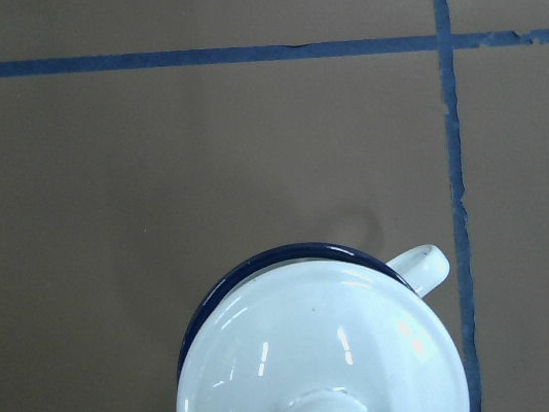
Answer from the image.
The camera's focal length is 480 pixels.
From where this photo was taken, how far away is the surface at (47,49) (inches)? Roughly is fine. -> 12
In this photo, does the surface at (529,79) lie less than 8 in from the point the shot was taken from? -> No
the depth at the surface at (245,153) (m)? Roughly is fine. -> 0.30
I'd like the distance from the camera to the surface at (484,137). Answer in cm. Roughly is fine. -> 30
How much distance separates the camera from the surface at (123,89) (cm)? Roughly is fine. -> 31
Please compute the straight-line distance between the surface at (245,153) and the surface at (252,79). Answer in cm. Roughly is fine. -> 5
